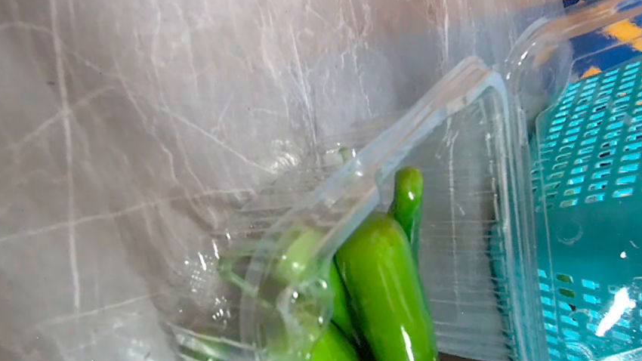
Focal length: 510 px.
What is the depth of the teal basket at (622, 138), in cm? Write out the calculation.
True size ≈ 18.3 cm
Edge pixels: (615, 357), (624, 61)
Size in the image = √((624 - 615)² + (357 - 61)²) = 296 px
Depth = focal length × true size / size in the image = 510 × 18.3 / 296 = 31.5 cm
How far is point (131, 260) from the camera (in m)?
0.130
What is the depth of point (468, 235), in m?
0.303
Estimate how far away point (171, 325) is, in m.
0.140
